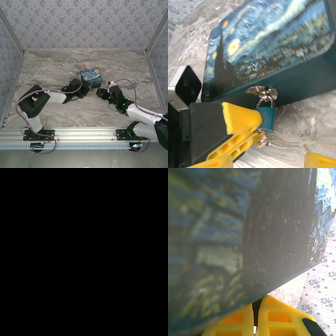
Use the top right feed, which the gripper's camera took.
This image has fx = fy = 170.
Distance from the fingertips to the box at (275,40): 111 mm.
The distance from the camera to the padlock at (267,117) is 176 mm.
